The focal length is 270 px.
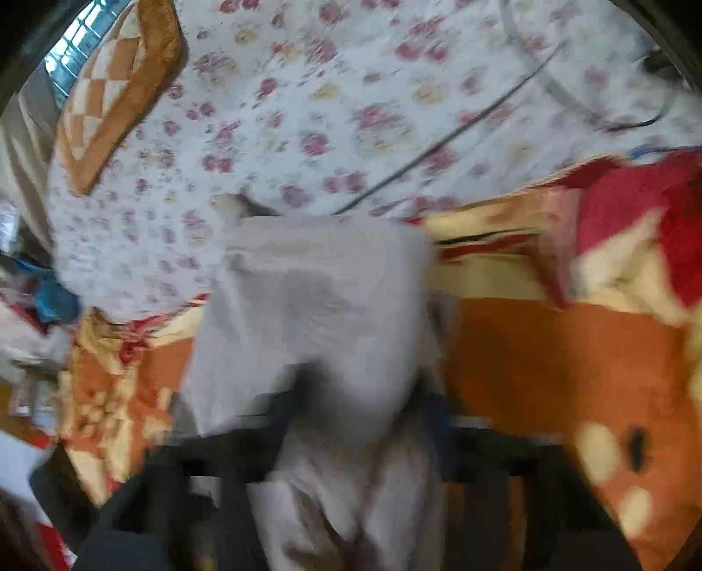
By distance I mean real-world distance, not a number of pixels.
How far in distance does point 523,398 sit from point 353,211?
0.21m

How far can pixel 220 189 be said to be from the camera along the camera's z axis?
265 millimetres

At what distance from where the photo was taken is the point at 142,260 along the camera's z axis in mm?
353

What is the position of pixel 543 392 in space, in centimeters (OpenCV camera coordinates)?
(11.2, 5.5, 12.6)

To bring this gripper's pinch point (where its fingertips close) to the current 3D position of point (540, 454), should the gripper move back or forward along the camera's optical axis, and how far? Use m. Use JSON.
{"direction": "back", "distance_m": 0.076}

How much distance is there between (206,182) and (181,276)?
15.6cm

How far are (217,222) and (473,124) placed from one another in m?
0.29

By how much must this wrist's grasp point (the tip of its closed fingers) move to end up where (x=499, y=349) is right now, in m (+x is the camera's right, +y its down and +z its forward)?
(0.091, -0.004, 0.025)

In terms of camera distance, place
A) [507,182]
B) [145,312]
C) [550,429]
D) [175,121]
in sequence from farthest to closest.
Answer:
[145,312] → [175,121] → [507,182] → [550,429]

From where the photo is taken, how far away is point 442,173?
0.711 ft

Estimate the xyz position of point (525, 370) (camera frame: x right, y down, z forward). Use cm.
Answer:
(10.5, 4.4, 13.9)

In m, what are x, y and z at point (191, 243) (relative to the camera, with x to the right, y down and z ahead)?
(-0.220, -0.075, 0.307)

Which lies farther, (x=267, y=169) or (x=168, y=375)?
(x=168, y=375)

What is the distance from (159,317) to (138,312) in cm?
8.0

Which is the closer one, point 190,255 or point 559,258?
point 559,258

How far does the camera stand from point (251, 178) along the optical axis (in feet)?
0.83

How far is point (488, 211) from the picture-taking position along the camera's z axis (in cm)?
21.0

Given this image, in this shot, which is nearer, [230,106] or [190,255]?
[230,106]

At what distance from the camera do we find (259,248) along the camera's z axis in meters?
0.18

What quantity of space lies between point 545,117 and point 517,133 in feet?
0.12

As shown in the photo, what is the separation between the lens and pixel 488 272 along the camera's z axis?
0.19 m

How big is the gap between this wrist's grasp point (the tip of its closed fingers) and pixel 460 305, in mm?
99

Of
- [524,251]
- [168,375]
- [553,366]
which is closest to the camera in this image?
[553,366]

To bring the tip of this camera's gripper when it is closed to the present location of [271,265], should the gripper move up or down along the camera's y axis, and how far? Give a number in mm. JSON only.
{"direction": "up", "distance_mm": 59}

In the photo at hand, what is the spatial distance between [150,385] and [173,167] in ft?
1.08

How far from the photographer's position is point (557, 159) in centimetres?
17.8

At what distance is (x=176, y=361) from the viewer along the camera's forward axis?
12.56 inches
